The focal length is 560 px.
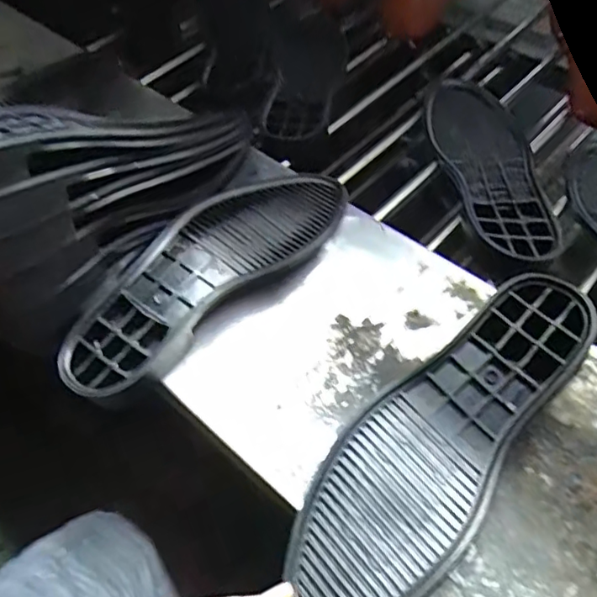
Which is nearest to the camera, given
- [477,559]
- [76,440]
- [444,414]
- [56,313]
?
[477,559]

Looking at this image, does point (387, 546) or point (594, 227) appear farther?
point (594, 227)

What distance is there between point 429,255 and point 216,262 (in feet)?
0.597

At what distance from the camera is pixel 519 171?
56.4 cm

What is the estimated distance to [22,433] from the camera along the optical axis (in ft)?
3.450

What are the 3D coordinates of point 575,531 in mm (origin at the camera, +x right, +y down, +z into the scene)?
(168, 141, 341)

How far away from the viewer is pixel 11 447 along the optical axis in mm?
1059

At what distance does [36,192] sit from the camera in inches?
14.50

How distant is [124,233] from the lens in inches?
17.91

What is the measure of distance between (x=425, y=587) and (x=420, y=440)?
8.5cm

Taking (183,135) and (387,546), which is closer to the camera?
(387,546)

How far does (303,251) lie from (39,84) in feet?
1.499

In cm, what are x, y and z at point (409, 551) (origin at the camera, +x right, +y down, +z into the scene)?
(6.6, 15.1, 33.7)

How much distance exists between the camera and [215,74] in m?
0.706

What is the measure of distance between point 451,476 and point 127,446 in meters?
0.926

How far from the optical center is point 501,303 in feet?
1.361

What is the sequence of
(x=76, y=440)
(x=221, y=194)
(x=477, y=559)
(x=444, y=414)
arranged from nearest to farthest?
(x=477, y=559) < (x=444, y=414) < (x=221, y=194) < (x=76, y=440)

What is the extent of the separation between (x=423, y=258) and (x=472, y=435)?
16.9 centimetres

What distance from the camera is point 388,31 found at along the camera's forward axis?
741 mm

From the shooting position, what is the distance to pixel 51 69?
68.7cm

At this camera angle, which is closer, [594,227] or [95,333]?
[95,333]

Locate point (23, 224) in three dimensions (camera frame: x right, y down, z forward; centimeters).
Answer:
(-17.6, -4.8, 36.2)

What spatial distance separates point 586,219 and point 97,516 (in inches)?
22.04
